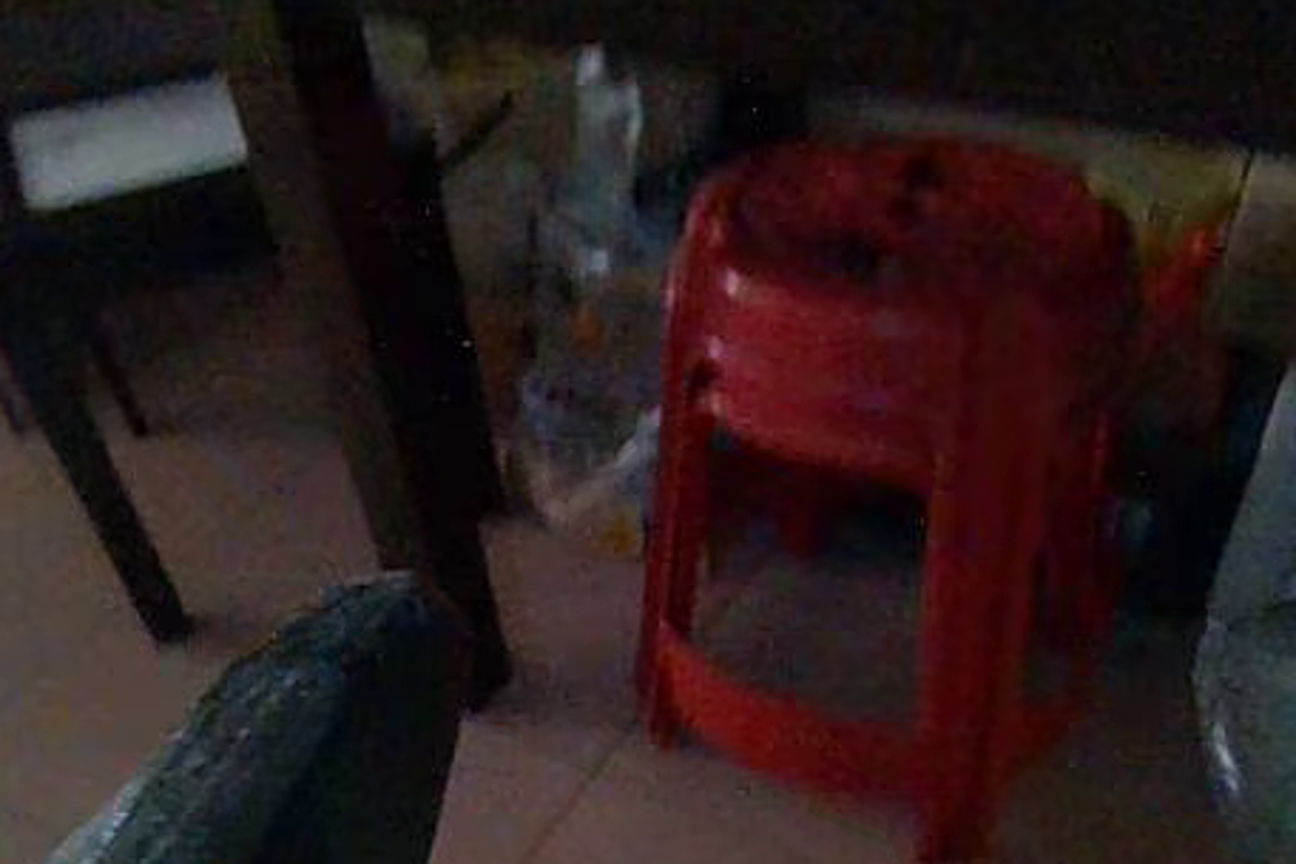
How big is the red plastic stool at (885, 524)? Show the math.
True size ≈ 46.9 cm
Edge pixels: (865, 795), (915, 143)
Apparent size = √((915 − 865)² + (795 − 143)²) = 654 px
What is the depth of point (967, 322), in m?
0.641
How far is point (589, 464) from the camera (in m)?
1.130
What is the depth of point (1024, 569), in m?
0.730
